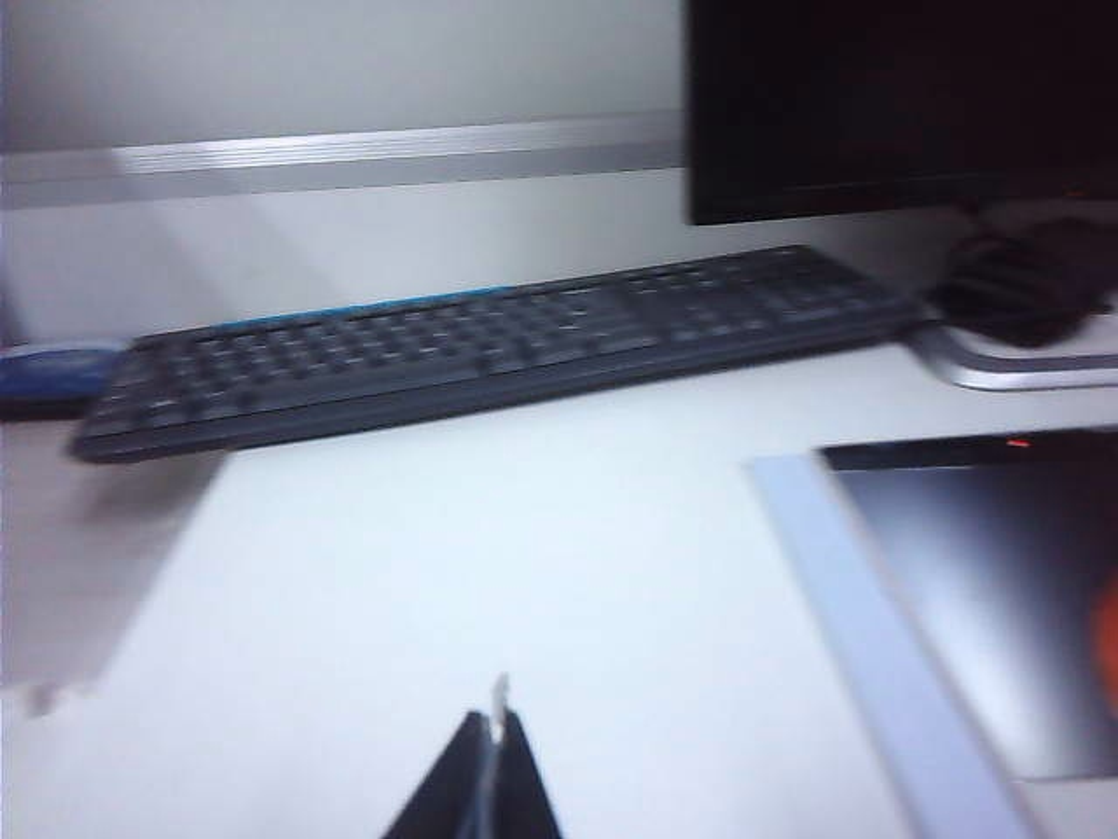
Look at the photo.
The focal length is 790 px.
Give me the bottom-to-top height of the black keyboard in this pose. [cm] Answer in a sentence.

It stands 2.6 centimetres high.

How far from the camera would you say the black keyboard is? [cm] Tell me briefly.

Around 39.5 centimetres.

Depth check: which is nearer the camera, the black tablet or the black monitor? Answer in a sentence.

The black tablet is closer.

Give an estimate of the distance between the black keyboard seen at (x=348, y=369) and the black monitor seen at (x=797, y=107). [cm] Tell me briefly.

Around 24.9 centimetres.

